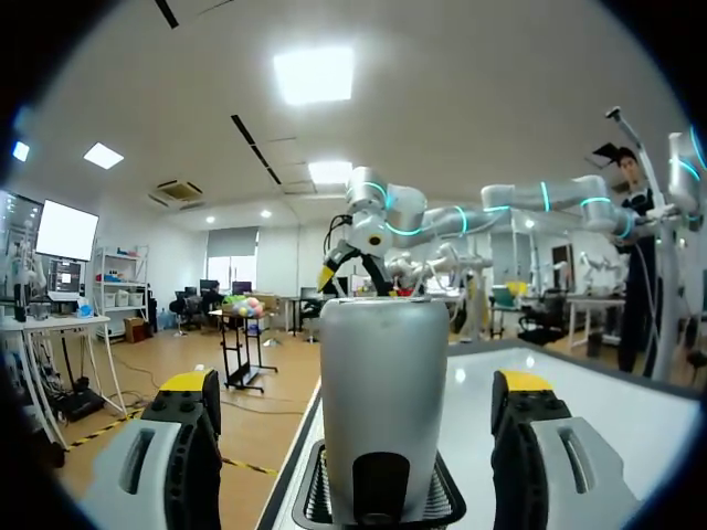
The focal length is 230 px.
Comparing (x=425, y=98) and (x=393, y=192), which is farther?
(x=425, y=98)

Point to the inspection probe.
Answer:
(383,332)

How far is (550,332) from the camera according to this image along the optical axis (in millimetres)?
1823

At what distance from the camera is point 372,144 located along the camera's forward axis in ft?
8.202

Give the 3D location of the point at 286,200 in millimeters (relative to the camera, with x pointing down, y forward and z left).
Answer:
(-1308, 3932, 1301)

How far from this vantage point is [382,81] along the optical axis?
146.6 cm

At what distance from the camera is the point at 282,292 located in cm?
479.3

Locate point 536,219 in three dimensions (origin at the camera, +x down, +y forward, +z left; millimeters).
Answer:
(-1207, 4034, -3964)

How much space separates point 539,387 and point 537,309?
2.289 metres

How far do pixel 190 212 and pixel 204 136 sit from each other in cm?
257.4

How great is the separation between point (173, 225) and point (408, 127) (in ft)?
16.651

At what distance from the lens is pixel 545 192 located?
54.8 centimetres

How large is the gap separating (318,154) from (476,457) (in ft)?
10.189

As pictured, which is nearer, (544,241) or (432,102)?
(432,102)

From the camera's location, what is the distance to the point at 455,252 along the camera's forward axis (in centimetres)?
158.8

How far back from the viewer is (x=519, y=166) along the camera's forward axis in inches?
101.42

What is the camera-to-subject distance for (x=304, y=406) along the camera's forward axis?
1.695m

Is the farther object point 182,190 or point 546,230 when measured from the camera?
point 546,230
